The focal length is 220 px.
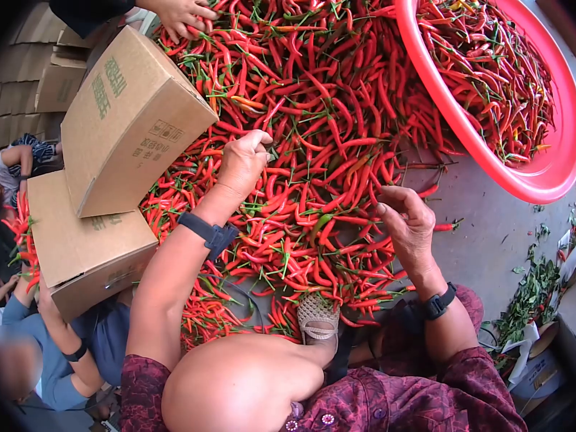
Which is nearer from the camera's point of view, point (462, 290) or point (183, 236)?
point (183, 236)

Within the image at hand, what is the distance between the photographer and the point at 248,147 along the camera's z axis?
0.319 m

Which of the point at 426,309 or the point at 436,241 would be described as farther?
the point at 436,241

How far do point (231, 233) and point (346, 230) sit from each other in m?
0.219

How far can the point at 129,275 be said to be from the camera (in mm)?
380

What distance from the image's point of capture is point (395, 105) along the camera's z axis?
32.1 cm

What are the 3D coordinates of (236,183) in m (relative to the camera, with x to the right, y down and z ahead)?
(-0.076, -0.048, 0.318)

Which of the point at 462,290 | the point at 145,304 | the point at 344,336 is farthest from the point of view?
the point at 344,336

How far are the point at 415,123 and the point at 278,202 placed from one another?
294 mm

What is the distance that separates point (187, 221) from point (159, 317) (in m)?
0.140

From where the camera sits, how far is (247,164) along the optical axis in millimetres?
321

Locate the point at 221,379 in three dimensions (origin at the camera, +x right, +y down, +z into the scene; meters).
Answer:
(-0.053, 0.126, 0.132)

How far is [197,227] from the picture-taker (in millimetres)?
294

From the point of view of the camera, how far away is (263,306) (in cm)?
52.0

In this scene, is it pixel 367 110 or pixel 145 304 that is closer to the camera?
pixel 145 304

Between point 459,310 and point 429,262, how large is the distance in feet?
0.346

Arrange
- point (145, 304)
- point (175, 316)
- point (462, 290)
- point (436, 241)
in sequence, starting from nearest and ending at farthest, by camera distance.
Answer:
point (145, 304) → point (175, 316) → point (462, 290) → point (436, 241)

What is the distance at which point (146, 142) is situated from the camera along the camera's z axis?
27.9 centimetres

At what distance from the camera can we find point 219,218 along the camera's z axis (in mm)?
310

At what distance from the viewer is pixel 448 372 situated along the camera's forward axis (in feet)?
0.660

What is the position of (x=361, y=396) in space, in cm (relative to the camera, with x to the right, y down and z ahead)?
(7.8, 19.5, 17.0)

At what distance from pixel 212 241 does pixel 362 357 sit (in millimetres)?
429

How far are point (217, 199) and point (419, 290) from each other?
32.8cm
